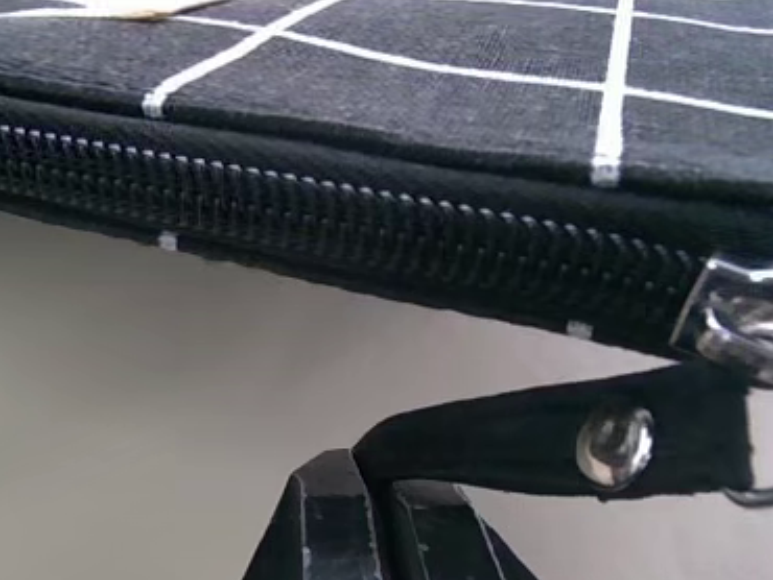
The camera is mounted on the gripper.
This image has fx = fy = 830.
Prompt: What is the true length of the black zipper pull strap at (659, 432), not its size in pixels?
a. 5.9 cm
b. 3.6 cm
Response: b

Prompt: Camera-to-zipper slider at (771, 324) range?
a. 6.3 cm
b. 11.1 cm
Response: a

